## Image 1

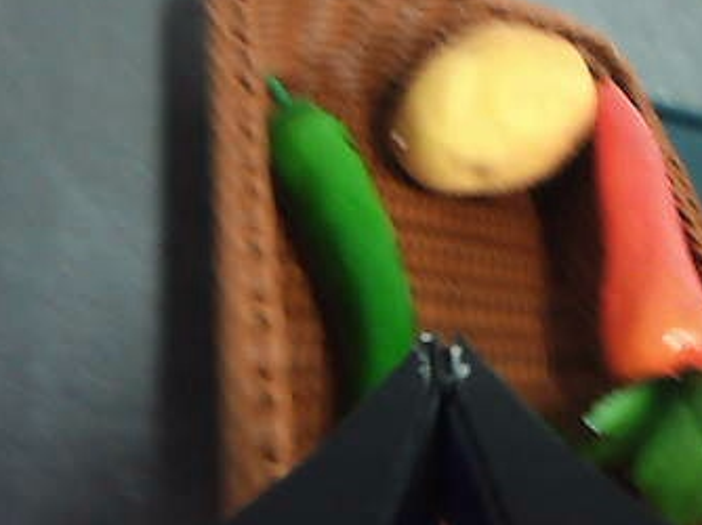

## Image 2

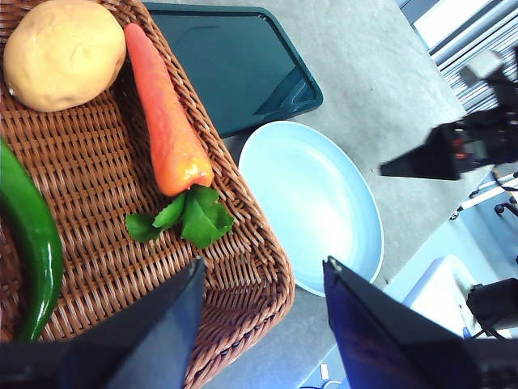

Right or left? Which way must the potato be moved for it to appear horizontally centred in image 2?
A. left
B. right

B

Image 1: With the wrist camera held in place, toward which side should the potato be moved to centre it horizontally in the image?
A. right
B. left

B

